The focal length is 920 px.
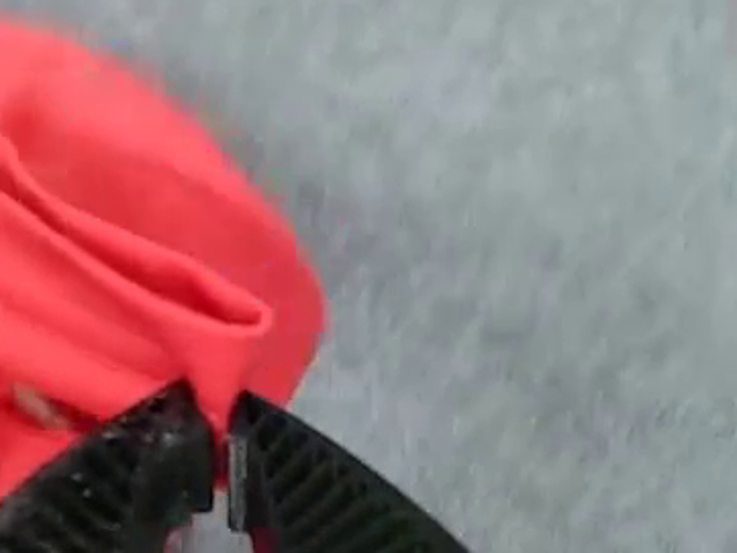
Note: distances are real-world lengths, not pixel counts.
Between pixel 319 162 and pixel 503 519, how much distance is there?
0.143 meters

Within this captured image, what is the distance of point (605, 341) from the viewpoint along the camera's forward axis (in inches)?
13.88

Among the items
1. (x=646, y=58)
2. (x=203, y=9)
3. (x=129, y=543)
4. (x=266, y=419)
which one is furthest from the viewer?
(x=646, y=58)

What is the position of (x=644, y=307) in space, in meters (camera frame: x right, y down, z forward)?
(0.103, 0.012, 0.359)

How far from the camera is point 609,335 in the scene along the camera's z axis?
353 millimetres

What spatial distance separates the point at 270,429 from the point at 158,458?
0.018m

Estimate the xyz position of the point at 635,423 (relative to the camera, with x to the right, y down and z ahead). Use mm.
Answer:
(99, 55, 358)

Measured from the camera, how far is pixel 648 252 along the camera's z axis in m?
0.359

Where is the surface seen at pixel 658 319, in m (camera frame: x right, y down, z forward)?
(0.108, 0.016, 0.361)

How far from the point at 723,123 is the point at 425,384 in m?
0.157

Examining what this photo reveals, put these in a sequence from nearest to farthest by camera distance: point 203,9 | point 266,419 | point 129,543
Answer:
point 129,543
point 266,419
point 203,9

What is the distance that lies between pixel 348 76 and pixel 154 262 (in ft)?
0.582

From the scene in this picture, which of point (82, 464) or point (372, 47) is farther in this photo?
point (372, 47)

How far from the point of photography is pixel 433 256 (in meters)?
0.326

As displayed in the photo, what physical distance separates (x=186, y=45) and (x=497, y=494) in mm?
188

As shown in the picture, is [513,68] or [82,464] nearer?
[82,464]

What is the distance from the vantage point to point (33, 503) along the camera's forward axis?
4.10 inches

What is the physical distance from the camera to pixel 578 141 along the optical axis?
347 mm

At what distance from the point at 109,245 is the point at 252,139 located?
155 mm

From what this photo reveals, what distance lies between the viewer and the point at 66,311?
150 mm

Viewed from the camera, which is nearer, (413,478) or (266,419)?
(266,419)

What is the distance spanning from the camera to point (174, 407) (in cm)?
13.3

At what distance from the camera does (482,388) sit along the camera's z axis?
33.4cm
